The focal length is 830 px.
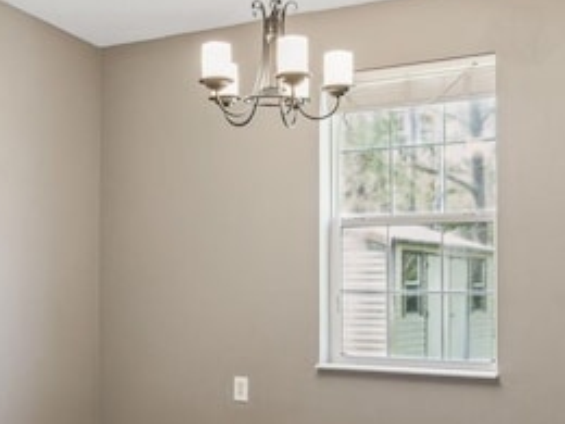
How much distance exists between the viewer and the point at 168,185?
15.1 ft

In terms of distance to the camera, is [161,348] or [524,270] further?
[161,348]

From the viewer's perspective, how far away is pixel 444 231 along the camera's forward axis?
13.2 ft

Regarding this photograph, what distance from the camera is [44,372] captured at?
4.34 metres

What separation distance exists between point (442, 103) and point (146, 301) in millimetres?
1902

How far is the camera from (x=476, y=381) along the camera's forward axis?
3.74 m

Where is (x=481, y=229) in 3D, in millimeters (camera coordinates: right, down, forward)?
(920, 87, 3924)

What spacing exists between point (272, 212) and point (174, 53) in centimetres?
108

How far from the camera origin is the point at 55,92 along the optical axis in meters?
4.54

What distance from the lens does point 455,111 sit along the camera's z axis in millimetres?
4042

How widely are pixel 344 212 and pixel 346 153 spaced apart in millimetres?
300

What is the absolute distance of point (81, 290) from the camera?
4.64 meters

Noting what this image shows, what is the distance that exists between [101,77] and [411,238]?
6.76 feet

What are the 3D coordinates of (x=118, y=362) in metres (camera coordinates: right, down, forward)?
(-0.94, 0.86, 4.66)

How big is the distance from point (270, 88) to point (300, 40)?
29cm

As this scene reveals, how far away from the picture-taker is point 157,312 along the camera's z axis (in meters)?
4.58

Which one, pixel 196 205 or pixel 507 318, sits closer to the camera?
pixel 507 318

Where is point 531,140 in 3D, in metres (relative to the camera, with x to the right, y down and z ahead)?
(1.09, -0.31, 3.76)

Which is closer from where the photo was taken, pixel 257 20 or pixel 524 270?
pixel 524 270

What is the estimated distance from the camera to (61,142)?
457cm

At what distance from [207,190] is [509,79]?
5.36 feet
